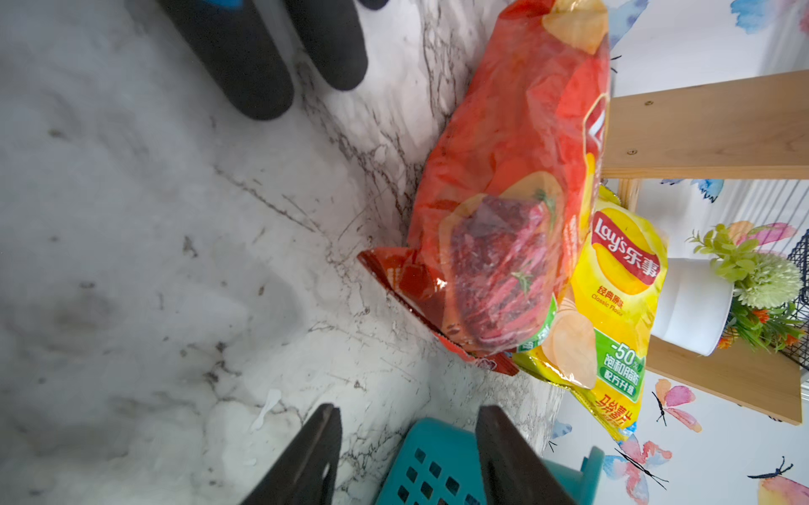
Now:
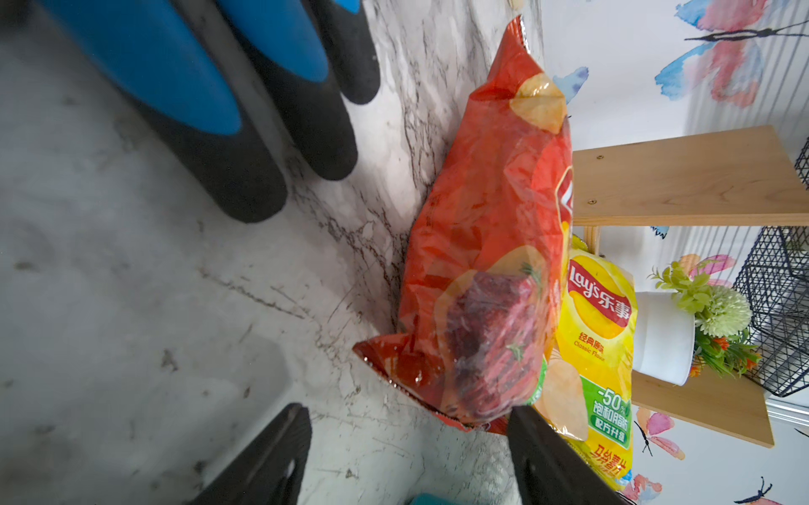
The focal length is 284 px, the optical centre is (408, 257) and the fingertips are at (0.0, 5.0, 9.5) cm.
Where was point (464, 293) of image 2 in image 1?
[472, 214]
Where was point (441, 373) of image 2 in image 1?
[442, 288]
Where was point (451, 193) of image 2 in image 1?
[468, 121]
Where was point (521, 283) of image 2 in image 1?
[532, 209]
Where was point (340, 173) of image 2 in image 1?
[349, 81]
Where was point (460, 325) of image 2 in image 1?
[464, 243]
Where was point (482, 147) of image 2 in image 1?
[506, 69]
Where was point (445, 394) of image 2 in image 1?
[446, 312]
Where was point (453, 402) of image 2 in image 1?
[454, 322]
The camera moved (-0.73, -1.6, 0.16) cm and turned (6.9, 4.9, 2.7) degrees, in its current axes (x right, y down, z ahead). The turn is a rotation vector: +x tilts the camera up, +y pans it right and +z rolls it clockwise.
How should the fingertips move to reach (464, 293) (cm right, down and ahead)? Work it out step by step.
Same point in image 1: (472, 214)
Lens distortion: small, but non-square pixels can throw off triangulation
Depth ≈ 10.9 cm
Right of the camera = (x - centre x) × depth / focal length = (464 - 408) × 10.9 / 284 = 2.1 cm
Down from the camera = (y - centre y) × depth / focal length = (293 - 257) × 10.9 / 284 = 1.4 cm
Offset = (right, down, depth) - fingertips = (2.1, 1.4, 10.9) - (0.0, 5.0, 9.5) = (2.1, -3.6, 1.4) cm
Would the fingertips close on that exact spot? no
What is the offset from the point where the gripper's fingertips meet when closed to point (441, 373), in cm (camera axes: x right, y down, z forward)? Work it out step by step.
Same point in image 1: (442, 288)
Lens distortion: small, but non-square pixels can throw off triangulation
Depth ≈ 10.0 cm
Right of the camera ≈ 1.2 cm
Down from the camera ≈ 3.8 cm
Offset = (right, down, depth) - fingertips = (1.2, 3.8, 10.0) - (0.0, 5.0, 9.5) = (1.2, -1.2, 0.5) cm
Would the fingertips close on that exact spot? maybe
